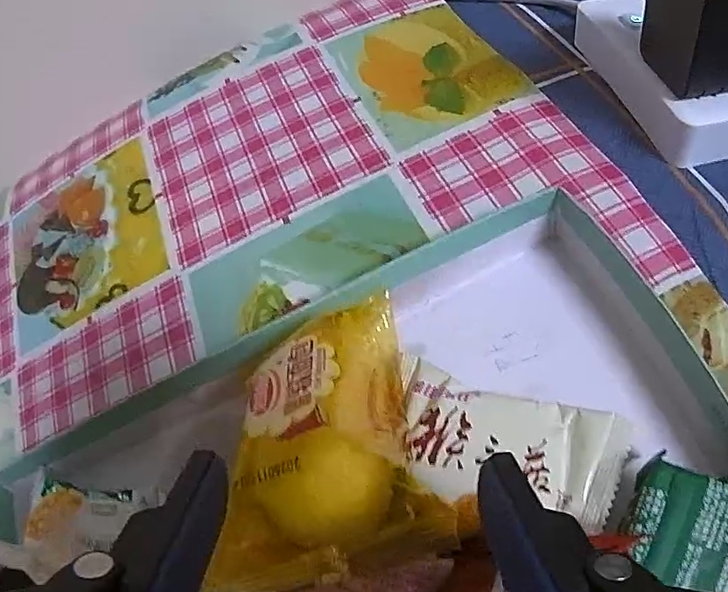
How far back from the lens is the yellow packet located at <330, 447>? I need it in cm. 13cm
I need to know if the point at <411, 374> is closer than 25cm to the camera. yes
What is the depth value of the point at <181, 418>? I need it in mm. 219mm
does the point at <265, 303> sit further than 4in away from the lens yes
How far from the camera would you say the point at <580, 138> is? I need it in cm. 25cm
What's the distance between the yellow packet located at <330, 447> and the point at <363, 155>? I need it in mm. 186mm
